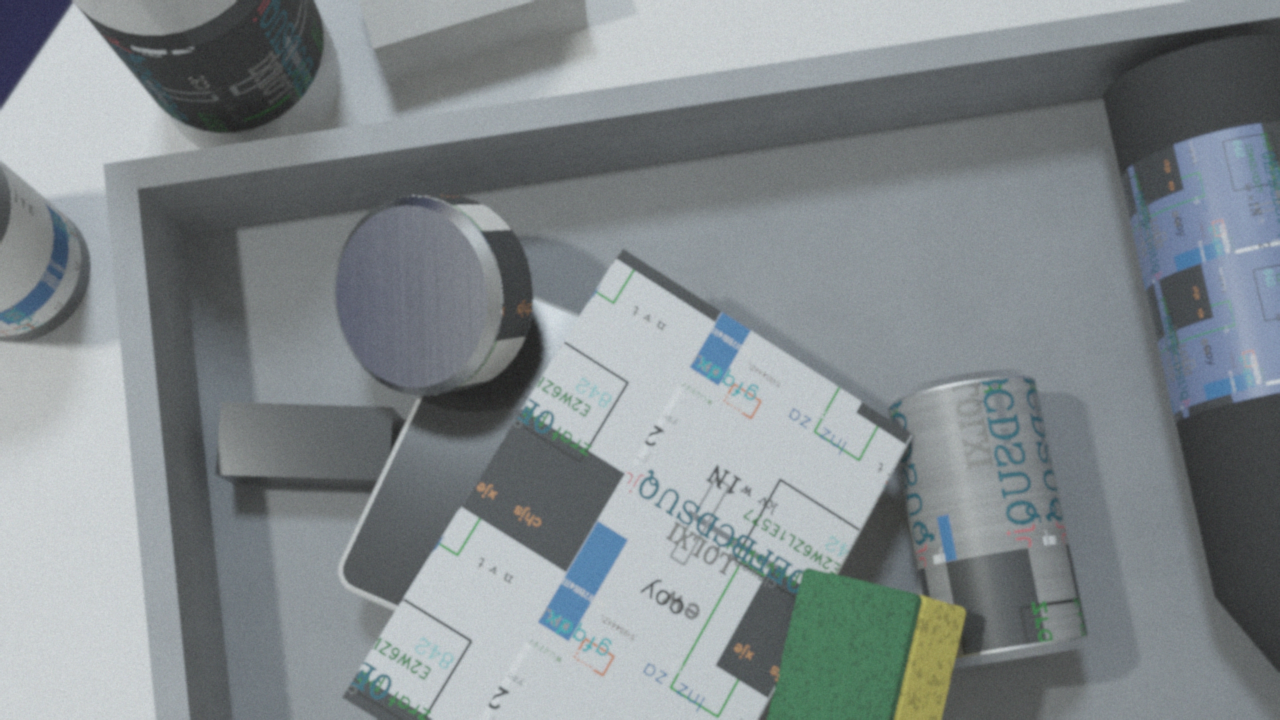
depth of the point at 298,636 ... 76.8 cm.
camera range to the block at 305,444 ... 75.2 cm.
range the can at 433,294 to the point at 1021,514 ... 26.4 cm.
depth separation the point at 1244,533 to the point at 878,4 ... 12.6 cm.
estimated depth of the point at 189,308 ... 79.8 cm.
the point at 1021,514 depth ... 71.1 cm.
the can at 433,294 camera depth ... 70.8 cm.
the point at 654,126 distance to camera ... 76.1 cm.
